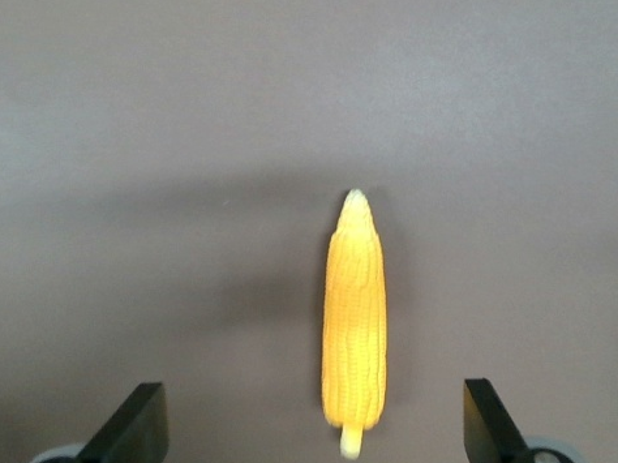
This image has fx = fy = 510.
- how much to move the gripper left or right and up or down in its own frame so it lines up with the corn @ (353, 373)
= 15 millimetres to the right, then 88 millimetres down
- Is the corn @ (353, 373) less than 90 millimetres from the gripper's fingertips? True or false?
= false
